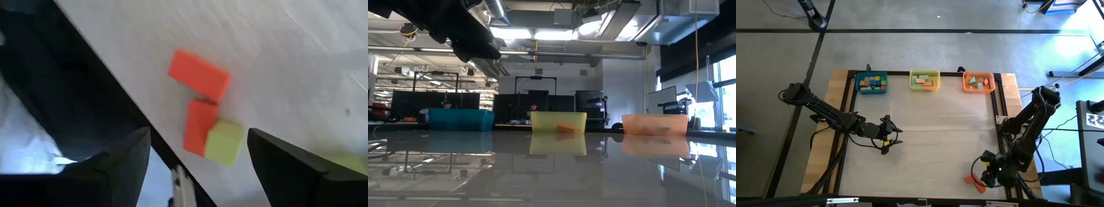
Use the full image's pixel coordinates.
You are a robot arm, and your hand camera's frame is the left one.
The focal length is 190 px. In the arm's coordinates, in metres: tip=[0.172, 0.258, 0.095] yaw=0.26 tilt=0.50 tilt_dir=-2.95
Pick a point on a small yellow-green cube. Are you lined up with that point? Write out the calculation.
Small yellow-green cube: at (223, 143)
Spot straight below the gripper: (239, 94)
Error right in the image: about -0.004 m
Error up in the image: about -0.041 m
Image right, in the arm's axes = (cos(yaw), sin(yaw)) = (cos(0.26), sin(0.26)) = (0.966, 0.257)
Image up, in the arm's axes = (-sin(yaw), cos(yaw)) = (-0.257, 0.966)
Move = error right * image right + error up * image up = -0.004 * (0.966, 0.257) + (-0.041) * (-0.257, 0.966) = (0.007, -0.041) m
Goal = tip + move = (0.172, 0.258) + (0.007, -0.041) = (0.179, 0.217) m
Distance to move = sqrt(0.007^2 + (-0.041)^2) = 0.042 m
Lined up (within 0.02 m)? 0.042 >= 0.02, so no
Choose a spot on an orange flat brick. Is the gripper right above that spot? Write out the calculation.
Orange flat brick: at (199, 75)
Spot straight below the gripper: (239, 94)
Error right in the image: about -0.038 m
Error up in the image: about 0.018 m
Image right, in the arm's axes = (cos(yaw), sin(yaw)) = (cos(0.26), sin(0.26)) = (0.966, 0.257)
Image up, in the arm's axes = (-sin(yaw), cos(yaw)) = (-0.257, 0.966)
Move = error right * image right + error up * image up = -0.038 * (0.966, 0.257) + 0.018 * (-0.257, 0.966) = (-0.041, 0.008) m
Goal = tip + move = (0.172, 0.258) + (-0.041, 0.008) = (0.131, 0.266) m
Distance to move = sqrt((-0.041)^2 + 0.008^2) = 0.042 m
Lined up (within 0.02 m)? 0.042 >= 0.02, so no
